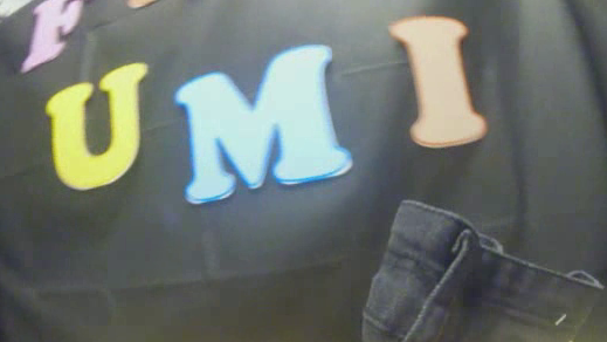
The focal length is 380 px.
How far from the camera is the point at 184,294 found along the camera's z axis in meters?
0.713

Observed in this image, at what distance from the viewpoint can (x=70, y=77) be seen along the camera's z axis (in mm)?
835

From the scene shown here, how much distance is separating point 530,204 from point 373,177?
33.7 centimetres

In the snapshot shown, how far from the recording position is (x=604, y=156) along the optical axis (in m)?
0.624

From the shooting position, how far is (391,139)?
0.699 metres

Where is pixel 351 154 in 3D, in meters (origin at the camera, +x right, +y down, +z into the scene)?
(0.089, -0.037, 0.696)

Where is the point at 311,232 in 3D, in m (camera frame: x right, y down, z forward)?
(0.014, 0.129, 0.689)

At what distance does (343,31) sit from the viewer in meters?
0.745

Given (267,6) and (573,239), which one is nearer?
(573,239)

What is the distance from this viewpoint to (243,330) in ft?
2.257

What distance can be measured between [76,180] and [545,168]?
3.462ft

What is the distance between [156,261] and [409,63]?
2.291 feet

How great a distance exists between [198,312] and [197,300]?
0.095 feet

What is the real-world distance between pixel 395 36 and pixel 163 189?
1.967 feet

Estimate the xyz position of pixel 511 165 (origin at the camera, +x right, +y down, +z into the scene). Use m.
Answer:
(0.423, -0.022, 0.684)

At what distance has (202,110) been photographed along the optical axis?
750 mm

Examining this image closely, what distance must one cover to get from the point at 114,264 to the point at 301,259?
43.3 cm

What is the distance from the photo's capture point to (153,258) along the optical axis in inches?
28.81

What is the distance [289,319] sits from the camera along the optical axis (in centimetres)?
68.0

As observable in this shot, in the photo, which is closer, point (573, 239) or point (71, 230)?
point (573, 239)
